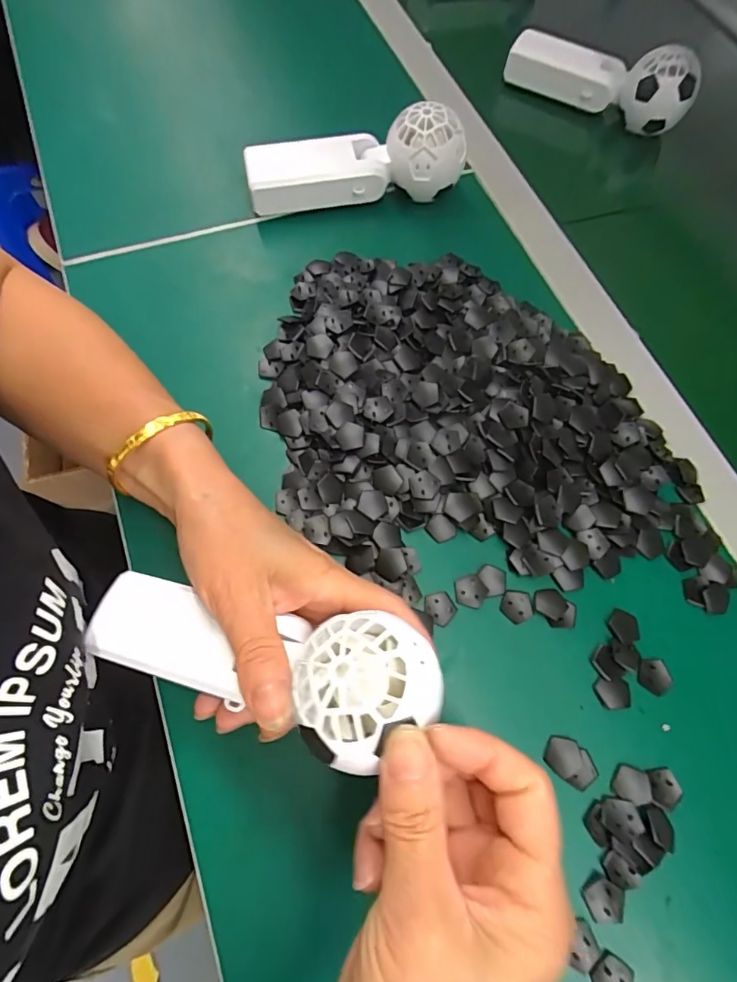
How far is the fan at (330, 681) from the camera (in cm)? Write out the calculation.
Endpoints: (117, 576), (431, 724)
Physical span ≈ 15.5 cm
Span in pixels = sqrt((431 - 117)^2 + (724 - 576)^2) = 347 px
Focal length ≈ 460 px
Distance = focal length * physical span / span in pixels = 460 * 15.5 / 347 = 20.5 cm
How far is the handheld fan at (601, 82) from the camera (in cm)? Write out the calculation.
Endpoints: (502, 73), (697, 94)
Physical span ≈ 18.8 cm
Span in pixels = sqrt((697 - 502)^2 + (94 - 73)^2) = 196 px
Distance = focal length * physical span / span in pixels = 460 * 18.8 / 196 = 44.1 cm
